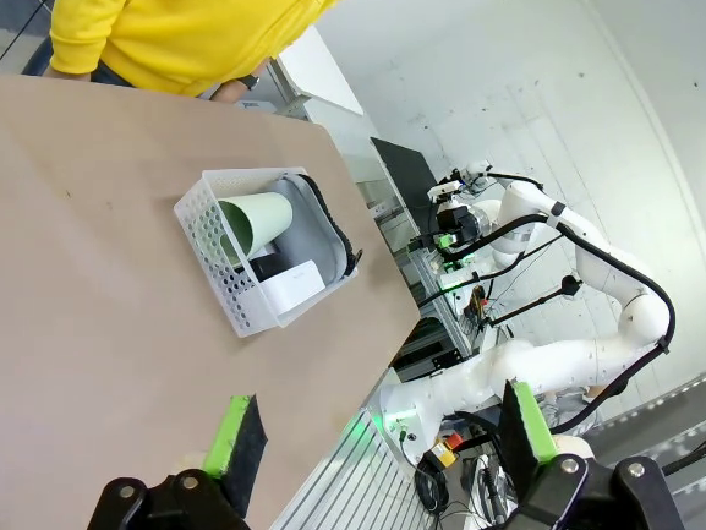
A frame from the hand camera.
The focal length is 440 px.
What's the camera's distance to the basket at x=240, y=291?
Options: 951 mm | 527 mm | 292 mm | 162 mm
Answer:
527 mm
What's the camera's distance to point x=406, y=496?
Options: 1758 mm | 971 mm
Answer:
971 mm
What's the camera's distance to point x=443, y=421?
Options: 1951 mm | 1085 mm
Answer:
1085 mm
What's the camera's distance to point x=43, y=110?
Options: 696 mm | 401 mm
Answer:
401 mm
